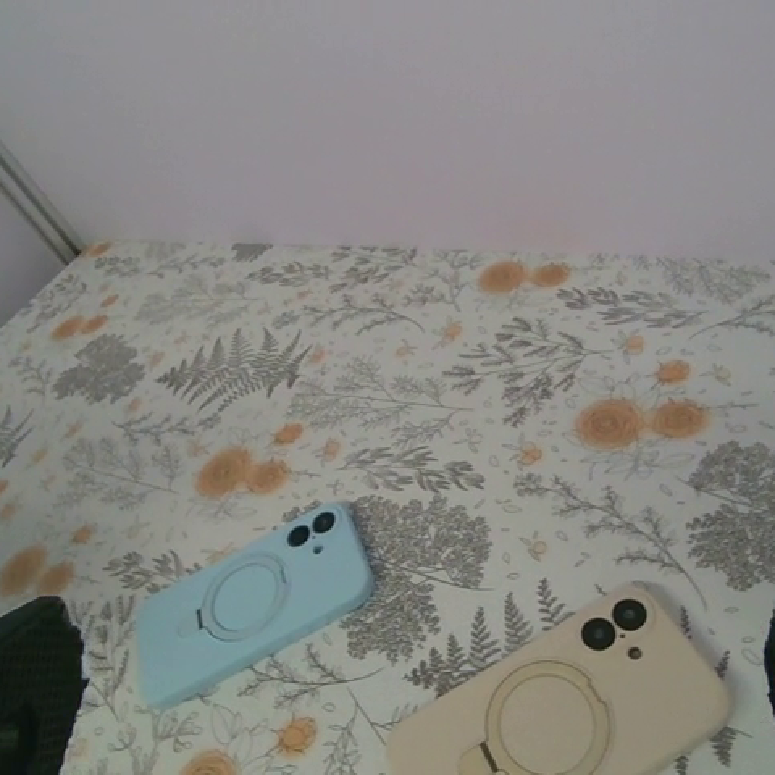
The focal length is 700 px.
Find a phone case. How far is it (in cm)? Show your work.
Position in the image: (257, 601)
Endpoints: (139, 663), (360, 546)
Apparent size = sqrt((360 - 139)**2 + (663 - 546)**2) = 250 px
Actual size ~ 15.0 cm
Distance = focal length * actual size / apparent size = 700 * 15.0 / 250 = 42.0 cm
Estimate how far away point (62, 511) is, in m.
0.552
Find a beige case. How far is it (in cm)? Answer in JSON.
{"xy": [570, 711], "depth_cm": 31.4}
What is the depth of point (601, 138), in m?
0.467
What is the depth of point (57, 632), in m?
0.090
